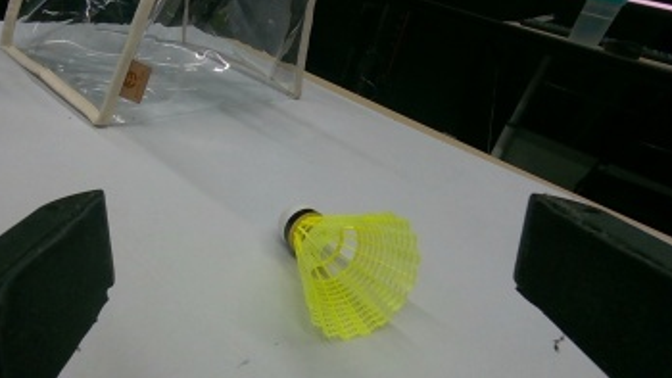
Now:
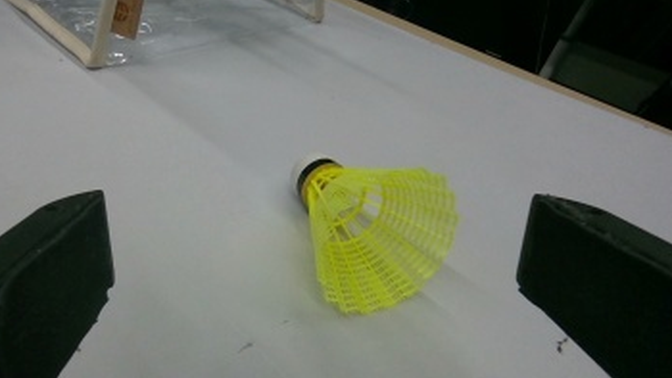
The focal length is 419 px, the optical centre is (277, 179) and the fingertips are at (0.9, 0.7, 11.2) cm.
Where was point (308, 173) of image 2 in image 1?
[293, 221]
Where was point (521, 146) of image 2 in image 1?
[474, 210]
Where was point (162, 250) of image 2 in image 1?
[164, 281]
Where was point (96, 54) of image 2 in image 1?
[104, 114]
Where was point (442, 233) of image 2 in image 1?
[407, 270]
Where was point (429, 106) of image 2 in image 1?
[395, 173]
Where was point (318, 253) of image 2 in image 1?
[305, 284]
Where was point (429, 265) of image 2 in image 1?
[397, 299]
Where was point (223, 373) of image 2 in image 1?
out of view
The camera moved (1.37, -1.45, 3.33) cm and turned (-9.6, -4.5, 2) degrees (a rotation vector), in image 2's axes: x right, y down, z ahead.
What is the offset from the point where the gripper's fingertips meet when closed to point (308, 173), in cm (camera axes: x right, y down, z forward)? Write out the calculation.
Same point in image 1: (293, 221)
Lens distortion: small
With the camera's turn undone = (293, 221) rotated by (9.6, 4.5, -2) degrees = (326, 149)
Disparity in y = 149 - 173 = -24 px
Pixels from centre = 149 - 179 = -30 px
Depth = (focal length * move down - pixels from centre * move ahead) / disparity = (419 * (-1.45) - (-30) * 3.33) / (-24) = (-607.55 - (-99.9)) / (-24) = -507.65 / (-24) = 21.2 cm
Right of the camera = (x - centre x) * depth / focal length = (308 - 277) * 21.2 / 419 = 1.6 cm
Down from the camera = (y - centre y) * depth / focal length = (173 - 179) * 21.2 / 419 = -0.3 cm
Offset = (right, down, depth) - fingertips = (1.6, -0.3, 21.2) - (0.9, 0.7, 11.2) = (0.7, -1.0, 10.0) cm
Between the fingers? no
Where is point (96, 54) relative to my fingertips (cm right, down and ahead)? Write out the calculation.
Same point in image 1: (104, 114)
Lens distortion: small
With the camera's turn undone = (104, 114) rotated by (9.6, 4.5, -2) degrees = (132, 48)
Disparity in x = 132 - 96 = 36 px
Pixels from centre = 132 - 277 = -145 px
Depth = (focal length * move right - pixels from centre * move ahead) / disparity = (419 * 1.37 - (-145) * 3.33) / 36 = (574.03 - (-482.85)) / 36 = 1056.88 / 36 = 29.4 cm
Right of the camera: about -12.8 cm
Down from the camera: about -8.9 cm
Offset = (right, down, depth) - fingertips = (-12.8, -8.9, 29.4) - (0.9, 0.7, 11.2) = (-13.7, -9.6, 18.2) cm
Between the fingers? no
